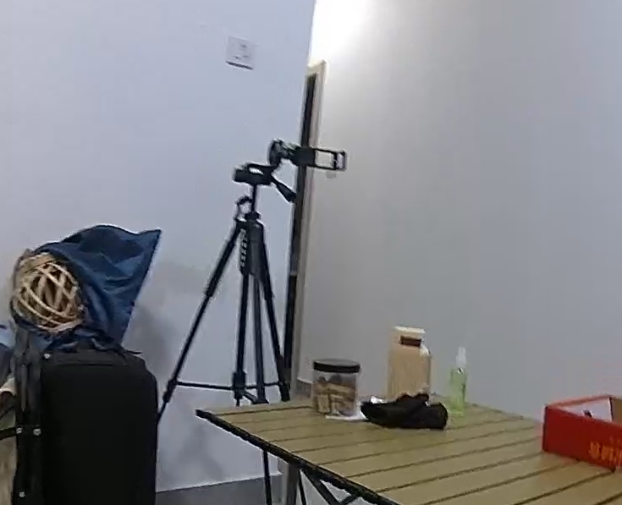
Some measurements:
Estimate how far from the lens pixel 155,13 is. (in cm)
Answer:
168.8 cm.
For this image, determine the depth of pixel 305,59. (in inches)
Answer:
77.4 in.
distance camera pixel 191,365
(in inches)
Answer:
68.0 in.
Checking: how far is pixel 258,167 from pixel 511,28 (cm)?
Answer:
168.7 cm.
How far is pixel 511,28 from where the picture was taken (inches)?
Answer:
103.9 in.
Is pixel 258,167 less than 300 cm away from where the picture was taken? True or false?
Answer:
True.
